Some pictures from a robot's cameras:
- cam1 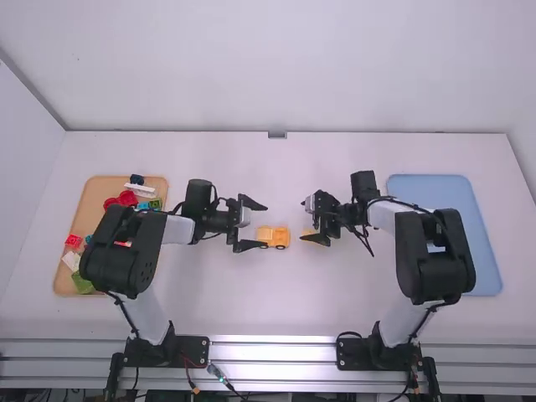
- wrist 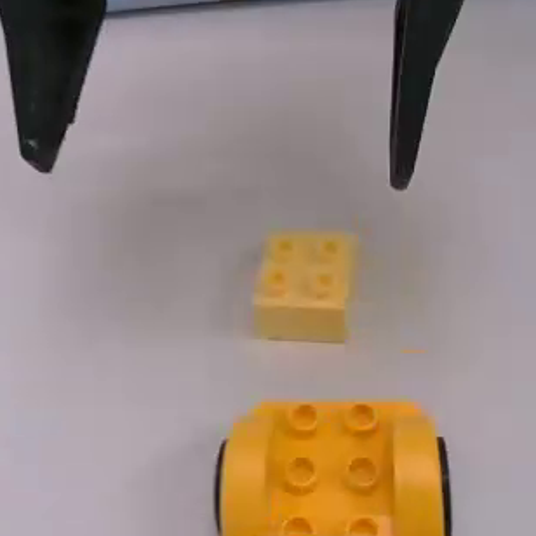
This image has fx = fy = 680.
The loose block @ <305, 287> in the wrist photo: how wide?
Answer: That'd be about 3.2 cm.
